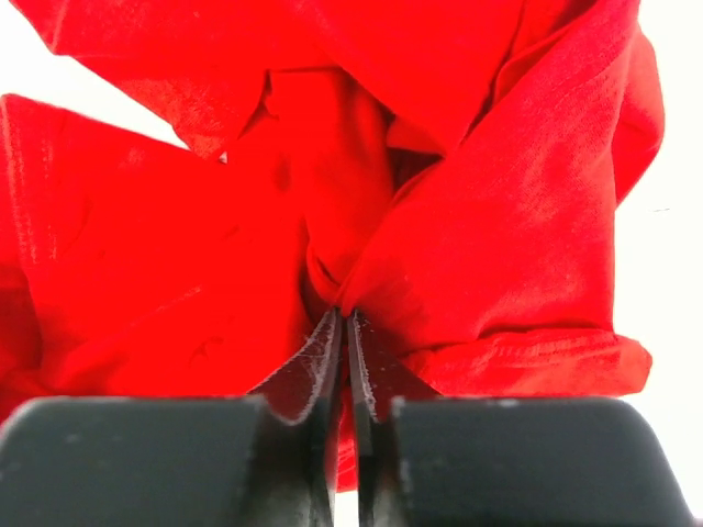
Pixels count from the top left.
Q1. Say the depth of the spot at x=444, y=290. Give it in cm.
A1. about 14.2 centimetres

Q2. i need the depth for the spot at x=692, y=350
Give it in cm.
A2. about 28.5 centimetres

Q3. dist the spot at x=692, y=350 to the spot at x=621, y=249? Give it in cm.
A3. about 12.0 centimetres

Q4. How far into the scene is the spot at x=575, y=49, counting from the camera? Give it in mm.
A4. about 98 millimetres

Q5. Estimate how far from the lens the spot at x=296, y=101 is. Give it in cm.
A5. about 12.0 centimetres

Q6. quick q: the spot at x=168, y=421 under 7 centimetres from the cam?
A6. yes

